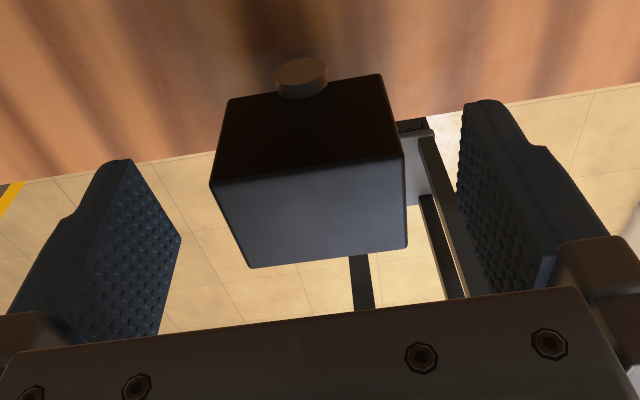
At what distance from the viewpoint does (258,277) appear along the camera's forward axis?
175.0 centimetres

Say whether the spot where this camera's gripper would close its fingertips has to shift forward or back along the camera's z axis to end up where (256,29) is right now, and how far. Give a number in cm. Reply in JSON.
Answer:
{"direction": "forward", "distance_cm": 4.1}

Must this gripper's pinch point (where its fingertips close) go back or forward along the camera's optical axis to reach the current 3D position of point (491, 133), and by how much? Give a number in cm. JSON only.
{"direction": "back", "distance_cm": 2.9}

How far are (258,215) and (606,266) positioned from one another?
9.5 cm

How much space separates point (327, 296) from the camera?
1.87 metres

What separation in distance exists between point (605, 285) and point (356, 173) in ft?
0.23

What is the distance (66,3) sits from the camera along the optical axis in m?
0.16

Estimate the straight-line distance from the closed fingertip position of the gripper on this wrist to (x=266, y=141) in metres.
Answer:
0.02

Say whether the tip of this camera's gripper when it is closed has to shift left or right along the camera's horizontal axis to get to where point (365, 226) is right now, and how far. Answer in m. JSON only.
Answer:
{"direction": "right", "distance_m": 0.020}

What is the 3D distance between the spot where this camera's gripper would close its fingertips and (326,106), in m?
0.03

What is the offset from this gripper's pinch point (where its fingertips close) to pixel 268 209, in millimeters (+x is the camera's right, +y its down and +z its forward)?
(-12, 9, 3)

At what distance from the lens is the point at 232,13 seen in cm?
16.7

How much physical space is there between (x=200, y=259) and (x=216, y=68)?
1557mm

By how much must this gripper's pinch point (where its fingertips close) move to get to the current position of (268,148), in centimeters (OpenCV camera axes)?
(-1.1, -1.0, 0.3)

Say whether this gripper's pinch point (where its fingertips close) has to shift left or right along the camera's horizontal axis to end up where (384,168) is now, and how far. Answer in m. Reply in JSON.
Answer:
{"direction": "right", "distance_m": 0.024}

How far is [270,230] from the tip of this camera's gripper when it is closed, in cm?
2.3

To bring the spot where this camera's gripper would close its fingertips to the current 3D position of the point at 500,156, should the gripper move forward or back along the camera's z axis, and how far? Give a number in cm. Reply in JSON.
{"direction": "back", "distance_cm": 3.5}

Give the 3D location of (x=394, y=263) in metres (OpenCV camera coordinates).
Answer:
(0.305, 0.260, 1.714)

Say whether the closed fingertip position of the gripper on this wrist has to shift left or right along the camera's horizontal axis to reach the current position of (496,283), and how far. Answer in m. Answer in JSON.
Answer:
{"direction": "right", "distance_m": 0.050}

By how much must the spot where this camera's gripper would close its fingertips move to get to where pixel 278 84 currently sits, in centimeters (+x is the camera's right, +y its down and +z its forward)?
(-1.0, -3.6, 2.1)
